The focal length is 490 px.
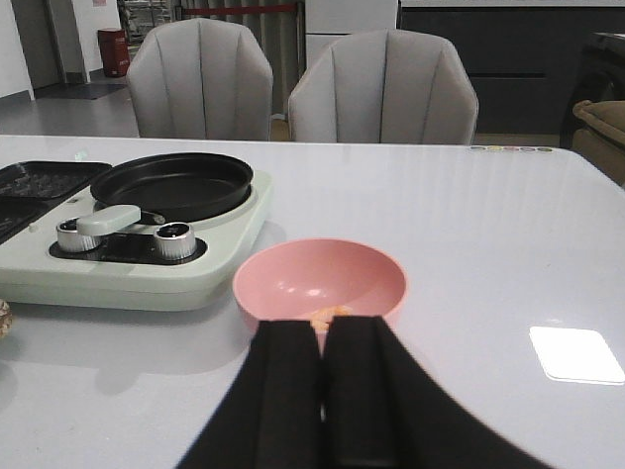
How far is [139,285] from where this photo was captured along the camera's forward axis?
382mm

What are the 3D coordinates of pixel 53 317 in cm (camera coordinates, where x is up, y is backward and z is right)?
(-7.2, -42.8, -22.4)

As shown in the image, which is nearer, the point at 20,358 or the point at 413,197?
the point at 20,358

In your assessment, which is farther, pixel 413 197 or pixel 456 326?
pixel 413 197

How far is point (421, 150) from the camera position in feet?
2.794

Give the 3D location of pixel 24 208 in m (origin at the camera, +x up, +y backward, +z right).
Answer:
(0.027, -0.498, -0.293)

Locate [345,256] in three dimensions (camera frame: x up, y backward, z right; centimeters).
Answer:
(-1.9, -42.6, 2.9)

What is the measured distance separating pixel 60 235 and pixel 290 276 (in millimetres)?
193

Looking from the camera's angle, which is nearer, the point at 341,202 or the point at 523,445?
the point at 523,445

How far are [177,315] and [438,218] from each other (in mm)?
340

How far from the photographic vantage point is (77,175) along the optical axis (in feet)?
1.943

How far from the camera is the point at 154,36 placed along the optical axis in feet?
5.434

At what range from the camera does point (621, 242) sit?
21.52 inches

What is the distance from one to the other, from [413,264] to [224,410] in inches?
17.47

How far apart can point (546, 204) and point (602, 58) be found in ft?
5.177

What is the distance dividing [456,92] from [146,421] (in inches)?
42.42

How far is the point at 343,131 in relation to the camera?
4.342 ft

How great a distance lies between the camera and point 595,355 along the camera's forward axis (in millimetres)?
381

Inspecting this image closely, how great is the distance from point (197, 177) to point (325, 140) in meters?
0.767

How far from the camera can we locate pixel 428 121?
1255 millimetres

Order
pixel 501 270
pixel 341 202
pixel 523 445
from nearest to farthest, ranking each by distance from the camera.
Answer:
pixel 523 445, pixel 501 270, pixel 341 202

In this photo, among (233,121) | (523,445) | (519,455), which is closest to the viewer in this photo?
(519,455)

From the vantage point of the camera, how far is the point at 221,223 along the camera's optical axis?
0.461 metres
